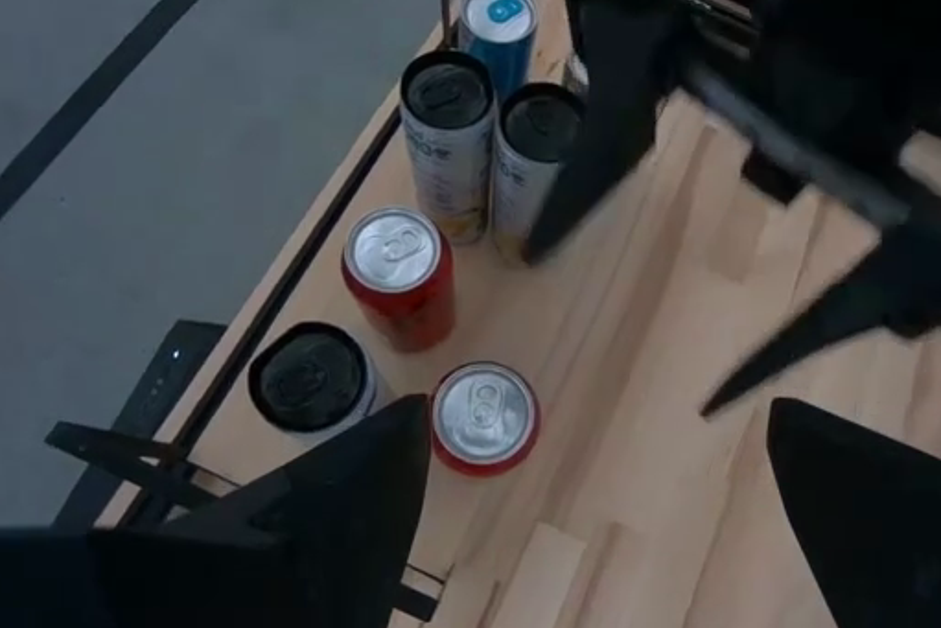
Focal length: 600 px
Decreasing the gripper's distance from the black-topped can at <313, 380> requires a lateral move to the left.
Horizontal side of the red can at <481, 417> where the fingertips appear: right
